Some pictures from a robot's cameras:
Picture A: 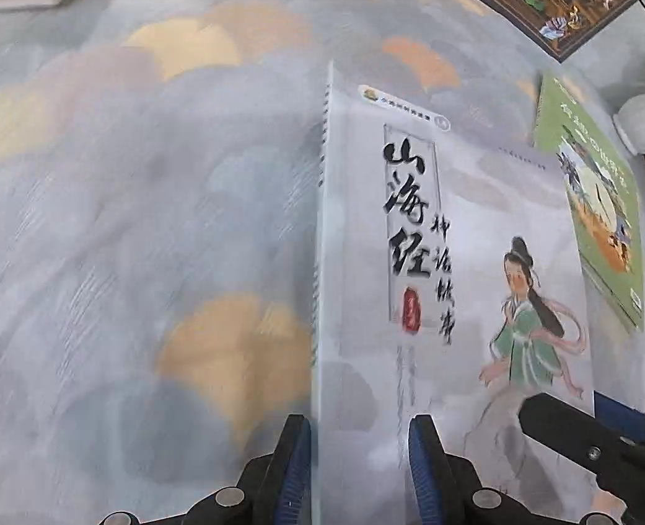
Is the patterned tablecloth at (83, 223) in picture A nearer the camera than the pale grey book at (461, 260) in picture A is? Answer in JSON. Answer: {"result": true}
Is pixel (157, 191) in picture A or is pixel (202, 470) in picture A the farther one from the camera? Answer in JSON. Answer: {"result": "pixel (157, 191) in picture A"}
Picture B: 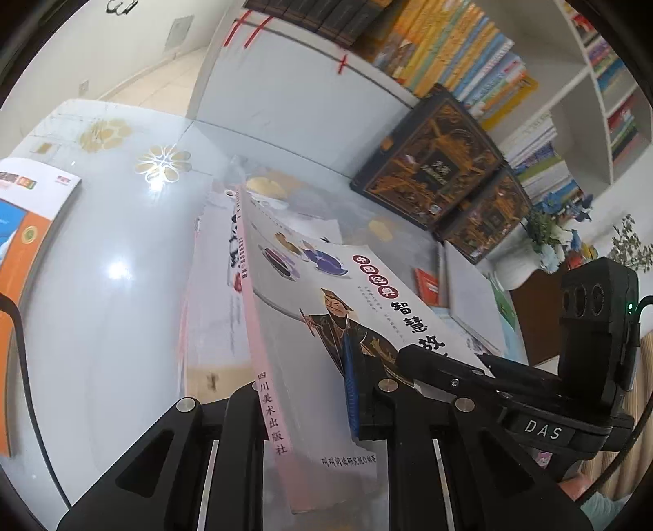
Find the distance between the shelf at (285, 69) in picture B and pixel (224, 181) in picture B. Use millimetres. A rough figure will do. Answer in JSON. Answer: {"result_mm": 177}
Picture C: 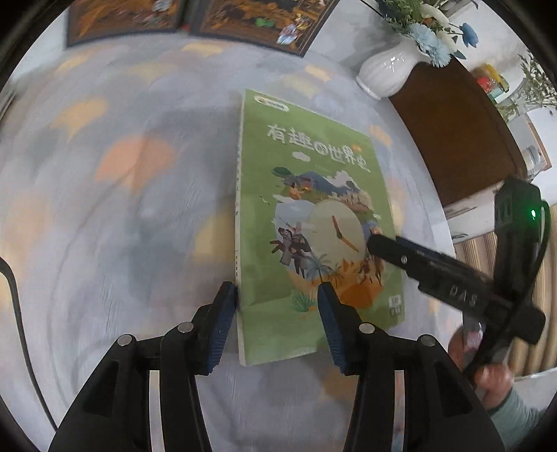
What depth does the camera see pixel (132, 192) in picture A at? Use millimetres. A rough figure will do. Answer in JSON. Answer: {"result_mm": 125}
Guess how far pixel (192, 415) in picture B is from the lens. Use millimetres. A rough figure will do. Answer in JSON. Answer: {"result_mm": 62}
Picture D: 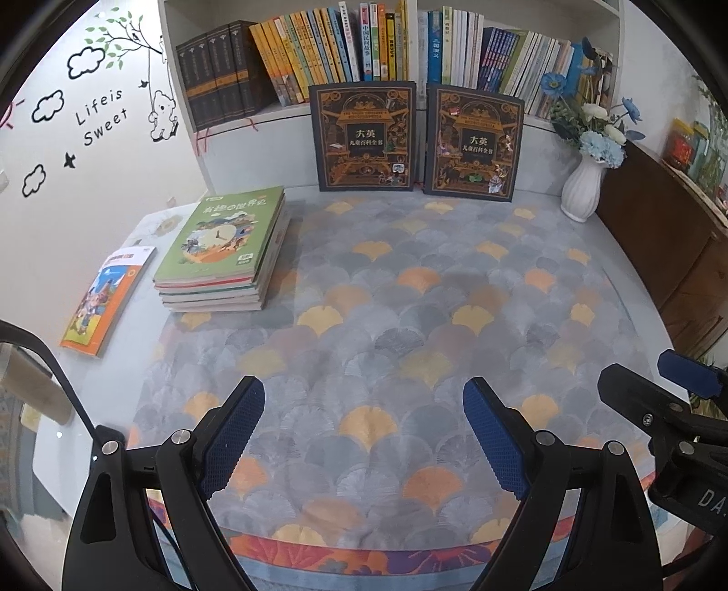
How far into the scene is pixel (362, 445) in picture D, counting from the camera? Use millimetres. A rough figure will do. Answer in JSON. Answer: {"result_mm": 255}
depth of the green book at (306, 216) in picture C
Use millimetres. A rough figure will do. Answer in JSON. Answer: {"result_mm": 155}
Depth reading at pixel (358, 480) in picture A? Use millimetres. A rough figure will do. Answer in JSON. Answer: {"result_mm": 115}
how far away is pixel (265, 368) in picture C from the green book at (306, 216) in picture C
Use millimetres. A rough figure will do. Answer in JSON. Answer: {"result_mm": 112}
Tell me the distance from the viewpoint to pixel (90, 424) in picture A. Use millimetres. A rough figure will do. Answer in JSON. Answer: {"result_mm": 95}
